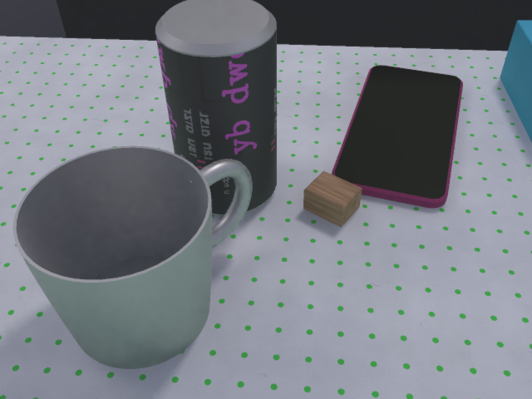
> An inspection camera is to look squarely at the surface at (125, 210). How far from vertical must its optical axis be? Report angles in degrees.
85 deg.
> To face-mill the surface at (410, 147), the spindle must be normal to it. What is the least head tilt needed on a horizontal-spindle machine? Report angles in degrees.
90 deg.
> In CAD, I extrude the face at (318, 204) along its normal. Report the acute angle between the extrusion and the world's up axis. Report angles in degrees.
90 deg.
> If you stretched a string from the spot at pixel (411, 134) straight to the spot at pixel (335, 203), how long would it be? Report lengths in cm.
10.5 centimeters.
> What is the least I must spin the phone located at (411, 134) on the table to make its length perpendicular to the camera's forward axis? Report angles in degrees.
72 deg.
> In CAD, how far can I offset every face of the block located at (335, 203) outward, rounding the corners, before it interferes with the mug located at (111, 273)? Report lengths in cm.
4.4 centimeters.
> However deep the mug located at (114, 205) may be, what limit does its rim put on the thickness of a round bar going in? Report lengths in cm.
8.7 centimeters.
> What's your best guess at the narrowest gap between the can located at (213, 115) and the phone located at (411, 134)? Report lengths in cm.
3.7 centimeters.
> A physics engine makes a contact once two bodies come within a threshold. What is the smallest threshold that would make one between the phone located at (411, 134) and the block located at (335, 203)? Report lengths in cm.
0.6 centimeters.
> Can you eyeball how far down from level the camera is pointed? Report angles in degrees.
43 deg.
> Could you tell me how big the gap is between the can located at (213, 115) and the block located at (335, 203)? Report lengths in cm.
2.2 centimeters.
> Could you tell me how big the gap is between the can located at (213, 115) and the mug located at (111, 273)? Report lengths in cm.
1.3 centimeters.
